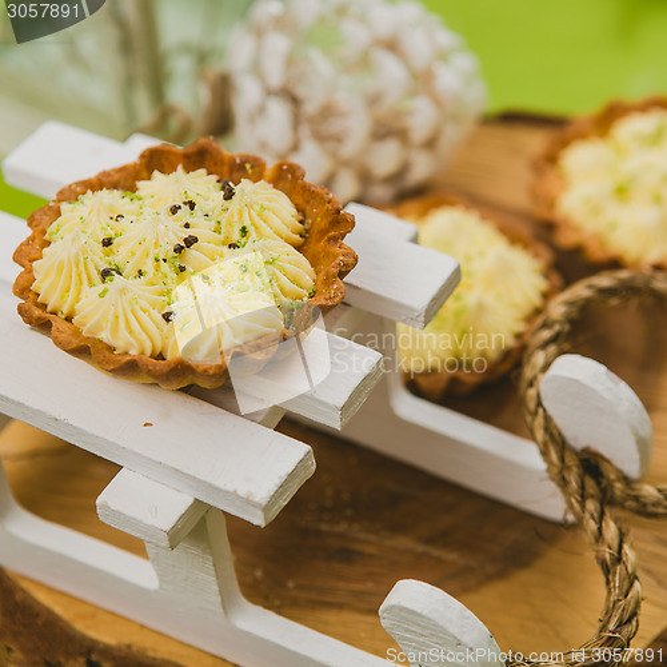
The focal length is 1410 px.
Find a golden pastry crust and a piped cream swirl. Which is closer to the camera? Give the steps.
Golden pastry crust: at (224, 168), depth ~ 43.9 cm
Piped cream swirl: at (124, 315), depth ~ 39.1 cm
Compare the depths: 39.1 < 43.9
Closer: piped cream swirl
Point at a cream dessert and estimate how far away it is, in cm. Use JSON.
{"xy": [171, 260], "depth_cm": 40.4}
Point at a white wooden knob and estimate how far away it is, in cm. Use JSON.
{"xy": [598, 412], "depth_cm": 43.3}
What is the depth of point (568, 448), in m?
0.449
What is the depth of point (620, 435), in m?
0.433
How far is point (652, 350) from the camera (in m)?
0.564
